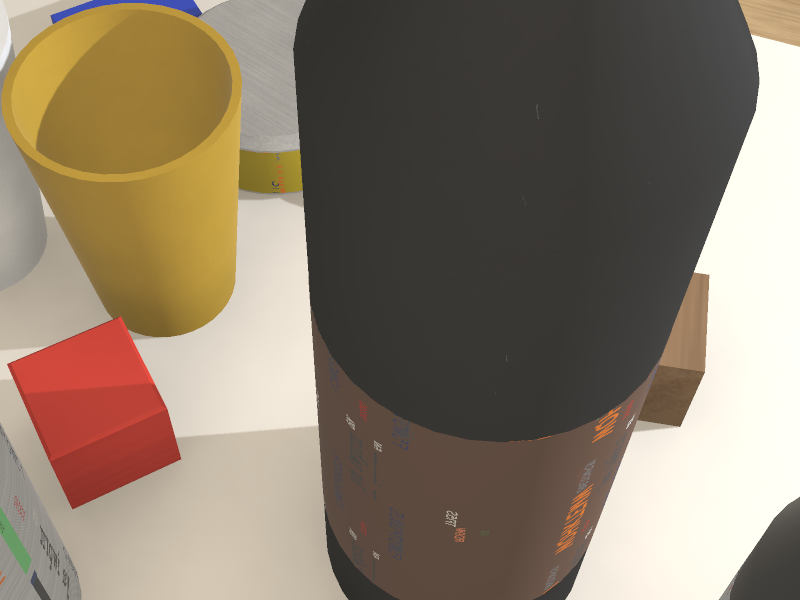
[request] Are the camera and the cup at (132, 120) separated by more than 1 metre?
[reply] no
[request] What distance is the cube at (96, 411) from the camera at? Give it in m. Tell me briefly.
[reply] Estimated at 0.415 metres.
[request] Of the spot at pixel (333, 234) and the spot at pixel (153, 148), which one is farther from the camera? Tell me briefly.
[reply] The spot at pixel (153, 148) is further away.
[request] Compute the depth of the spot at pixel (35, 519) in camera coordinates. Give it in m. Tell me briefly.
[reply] About 0.357 metres from the camera.
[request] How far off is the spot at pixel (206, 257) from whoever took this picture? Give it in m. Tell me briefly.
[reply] That's 0.440 metres.
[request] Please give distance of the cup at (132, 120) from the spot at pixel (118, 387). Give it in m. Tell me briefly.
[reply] That's roughly 0.099 metres.
